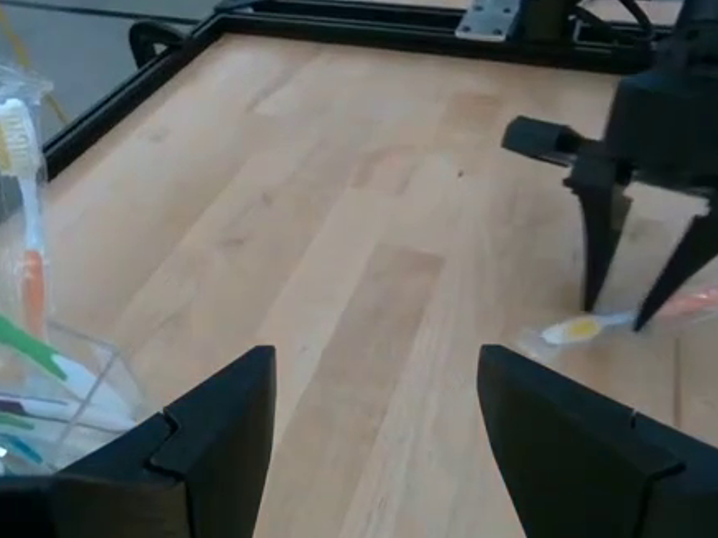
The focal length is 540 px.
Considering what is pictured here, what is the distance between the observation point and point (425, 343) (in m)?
0.317

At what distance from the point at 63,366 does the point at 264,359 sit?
184mm

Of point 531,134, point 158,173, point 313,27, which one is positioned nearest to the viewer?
point 531,134

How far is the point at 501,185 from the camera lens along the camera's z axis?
16.22 inches

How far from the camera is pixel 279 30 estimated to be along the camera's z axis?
608mm

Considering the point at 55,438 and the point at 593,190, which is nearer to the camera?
the point at 55,438

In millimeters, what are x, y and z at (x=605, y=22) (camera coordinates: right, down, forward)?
(234, -236, 521)

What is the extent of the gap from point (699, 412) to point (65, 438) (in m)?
0.305

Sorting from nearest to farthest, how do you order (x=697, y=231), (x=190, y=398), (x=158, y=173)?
(x=190, y=398)
(x=697, y=231)
(x=158, y=173)

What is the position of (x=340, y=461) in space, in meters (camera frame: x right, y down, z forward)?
(-0.010, 0.098, 0.269)

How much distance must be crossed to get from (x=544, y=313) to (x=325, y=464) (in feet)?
0.521

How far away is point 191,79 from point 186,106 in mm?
54

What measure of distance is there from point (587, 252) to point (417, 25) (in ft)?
1.237

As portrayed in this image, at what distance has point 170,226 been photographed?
400mm

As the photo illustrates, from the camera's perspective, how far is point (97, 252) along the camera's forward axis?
1.257 ft

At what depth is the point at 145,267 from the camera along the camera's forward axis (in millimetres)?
370

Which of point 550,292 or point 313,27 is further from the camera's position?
point 313,27

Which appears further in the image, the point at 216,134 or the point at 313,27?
the point at 313,27

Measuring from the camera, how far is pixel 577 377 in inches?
11.71

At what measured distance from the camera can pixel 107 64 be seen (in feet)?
7.863

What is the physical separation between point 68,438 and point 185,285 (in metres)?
0.149

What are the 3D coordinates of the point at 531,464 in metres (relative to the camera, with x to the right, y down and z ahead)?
(0.027, 0.031, 0.086)

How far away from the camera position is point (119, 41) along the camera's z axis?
256.9 cm
